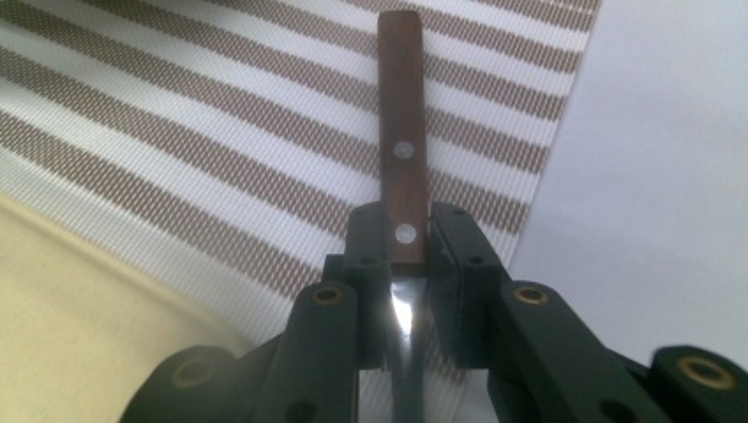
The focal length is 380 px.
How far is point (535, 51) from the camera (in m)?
0.14
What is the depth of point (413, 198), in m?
0.09
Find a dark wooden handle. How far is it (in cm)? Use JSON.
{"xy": [401, 41], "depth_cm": 11.7}
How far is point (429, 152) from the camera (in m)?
0.13
